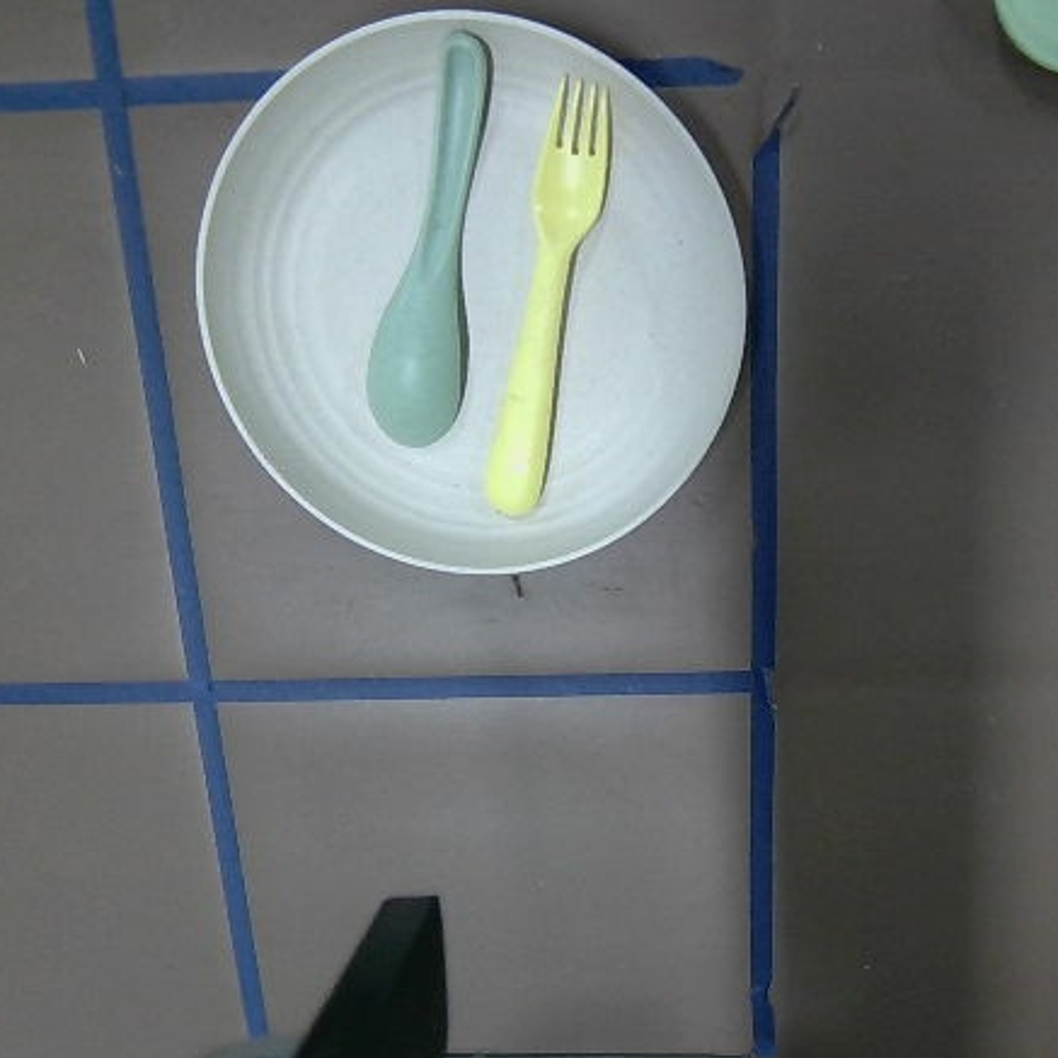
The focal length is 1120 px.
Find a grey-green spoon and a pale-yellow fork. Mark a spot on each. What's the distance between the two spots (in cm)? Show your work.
Grey-green spoon: at (429, 274), depth ≈ 43.1 cm
Pale-yellow fork: at (548, 299), depth ≈ 43.1 cm
Gap across the image ≈ 4.7 cm
Depth gap = 43.1 - 43.1 = 0.0 cm
Distance = √(gap across the image² + depth gap²) = √(4.7² + 0.0²) = 4.7 cm
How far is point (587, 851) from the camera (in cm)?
50.4
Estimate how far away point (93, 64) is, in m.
0.415
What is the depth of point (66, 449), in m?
0.457
